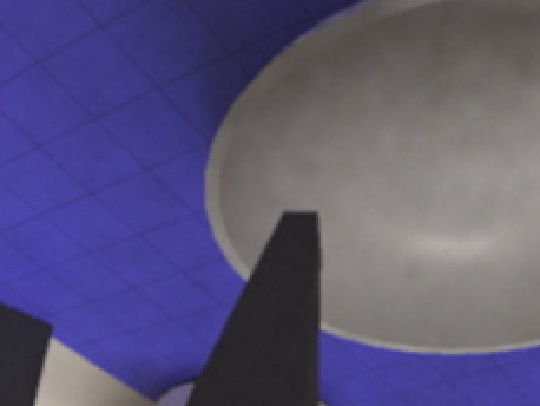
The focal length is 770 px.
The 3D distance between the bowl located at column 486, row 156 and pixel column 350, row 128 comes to 1.4 inches.
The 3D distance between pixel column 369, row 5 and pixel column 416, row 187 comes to 3.1 inches.
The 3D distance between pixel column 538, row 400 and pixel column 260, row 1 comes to 8.4 inches.
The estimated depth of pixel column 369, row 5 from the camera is 4.8 inches.
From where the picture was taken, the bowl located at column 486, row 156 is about 7.1 inches away.
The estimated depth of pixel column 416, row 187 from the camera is 7.6 inches.
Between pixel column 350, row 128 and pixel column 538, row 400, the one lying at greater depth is pixel column 538, row 400.
